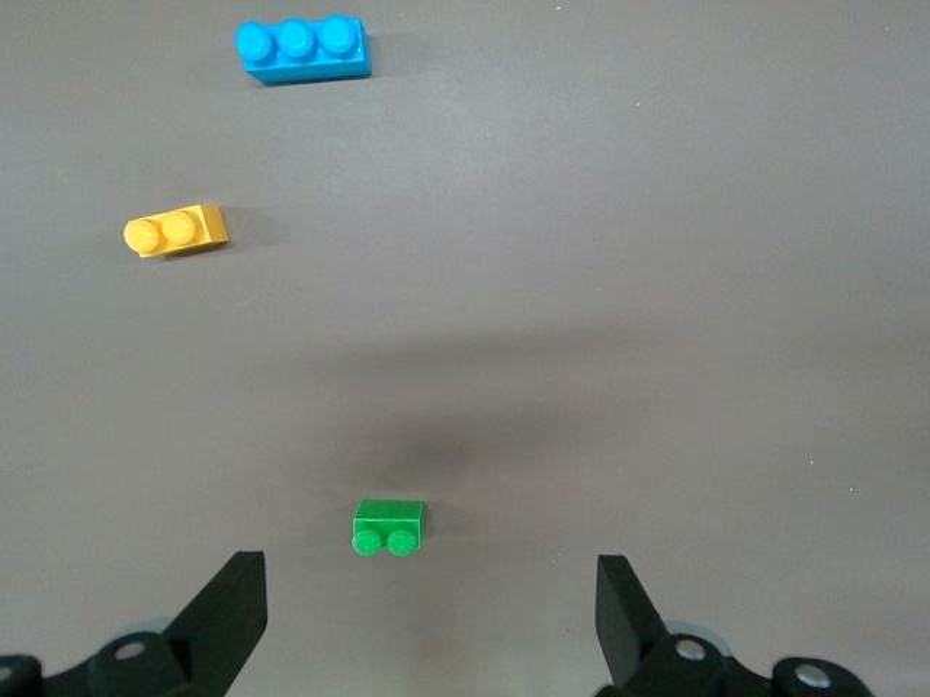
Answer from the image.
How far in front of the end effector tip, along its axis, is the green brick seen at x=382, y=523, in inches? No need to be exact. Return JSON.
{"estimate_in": 14}
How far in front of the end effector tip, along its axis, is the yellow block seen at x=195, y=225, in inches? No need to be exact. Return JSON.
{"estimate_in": 12}
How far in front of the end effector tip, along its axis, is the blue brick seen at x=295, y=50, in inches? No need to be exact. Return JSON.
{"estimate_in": 11}
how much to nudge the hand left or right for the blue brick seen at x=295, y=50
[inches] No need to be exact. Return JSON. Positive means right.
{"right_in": -5}
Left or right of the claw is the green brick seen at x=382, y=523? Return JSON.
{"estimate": "left"}
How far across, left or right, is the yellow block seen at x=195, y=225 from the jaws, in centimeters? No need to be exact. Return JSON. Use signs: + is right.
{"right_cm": -22}
